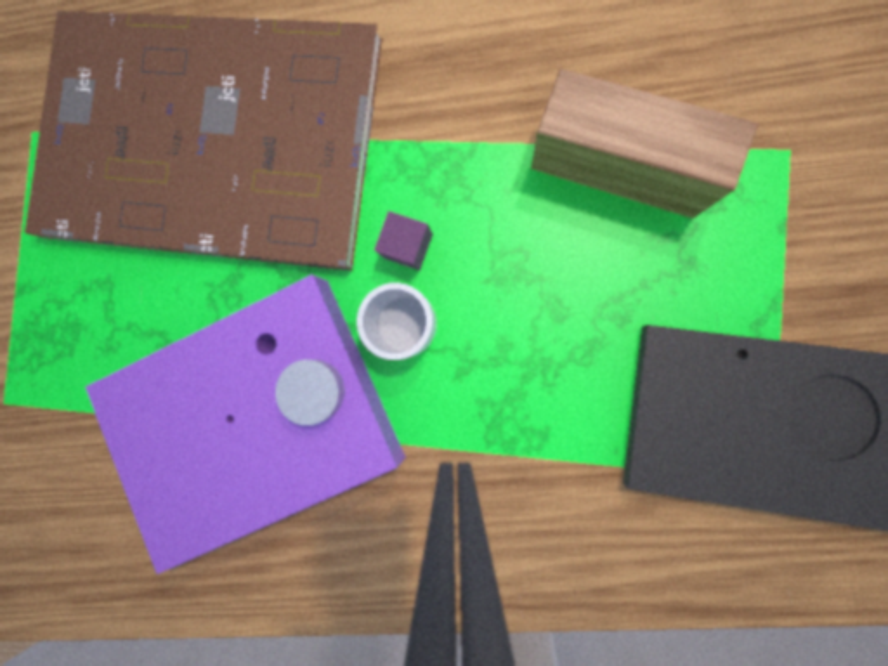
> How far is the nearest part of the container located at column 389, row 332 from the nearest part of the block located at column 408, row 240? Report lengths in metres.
0.015
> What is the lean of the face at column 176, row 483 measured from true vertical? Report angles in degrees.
90
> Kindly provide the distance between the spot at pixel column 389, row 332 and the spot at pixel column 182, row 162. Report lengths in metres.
0.193
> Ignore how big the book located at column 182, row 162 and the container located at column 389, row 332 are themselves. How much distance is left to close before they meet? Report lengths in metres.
0.032
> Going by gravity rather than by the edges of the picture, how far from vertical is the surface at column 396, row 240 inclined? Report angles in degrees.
90
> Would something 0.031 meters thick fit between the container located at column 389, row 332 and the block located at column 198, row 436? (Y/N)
N.
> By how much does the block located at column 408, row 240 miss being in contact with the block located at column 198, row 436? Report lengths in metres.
0.043
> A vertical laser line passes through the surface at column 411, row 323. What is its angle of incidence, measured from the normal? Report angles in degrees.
0
